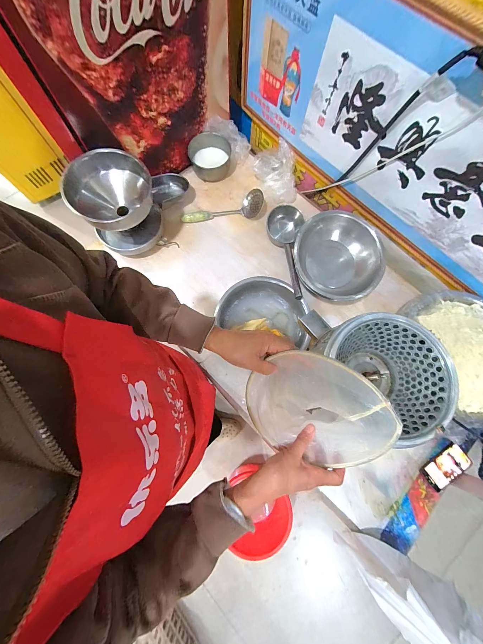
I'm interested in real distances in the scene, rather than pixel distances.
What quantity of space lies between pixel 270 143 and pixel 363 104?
0.433 meters

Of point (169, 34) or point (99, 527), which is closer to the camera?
point (99, 527)

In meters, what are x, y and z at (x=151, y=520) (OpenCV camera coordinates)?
(-0.108, 0.236, 0.286)

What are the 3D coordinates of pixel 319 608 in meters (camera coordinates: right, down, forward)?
(0.345, 1.276, 1.072)

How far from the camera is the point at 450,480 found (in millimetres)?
783

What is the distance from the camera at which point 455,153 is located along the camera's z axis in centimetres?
64.3

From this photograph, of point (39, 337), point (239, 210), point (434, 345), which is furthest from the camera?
point (239, 210)

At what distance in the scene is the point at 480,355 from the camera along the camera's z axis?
70.4cm

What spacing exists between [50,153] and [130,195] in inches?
40.42

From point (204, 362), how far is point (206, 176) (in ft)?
2.463

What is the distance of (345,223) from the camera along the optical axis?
0.841 meters

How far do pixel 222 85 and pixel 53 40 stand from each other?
0.562 m

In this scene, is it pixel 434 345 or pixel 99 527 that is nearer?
pixel 99 527

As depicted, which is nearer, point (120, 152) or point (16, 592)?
point (16, 592)

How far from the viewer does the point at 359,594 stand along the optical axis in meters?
1.062

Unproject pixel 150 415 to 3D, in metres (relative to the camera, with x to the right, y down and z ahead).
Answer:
(-0.105, 0.108, 0.279)

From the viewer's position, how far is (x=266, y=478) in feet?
1.130

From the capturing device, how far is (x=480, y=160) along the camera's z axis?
2.039 feet

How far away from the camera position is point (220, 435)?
1.175 metres

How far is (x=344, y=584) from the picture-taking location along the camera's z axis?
42.51 inches

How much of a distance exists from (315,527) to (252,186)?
5.185 feet

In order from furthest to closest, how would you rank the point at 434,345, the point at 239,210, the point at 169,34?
the point at 239,210, the point at 169,34, the point at 434,345

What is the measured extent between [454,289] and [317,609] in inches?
57.80
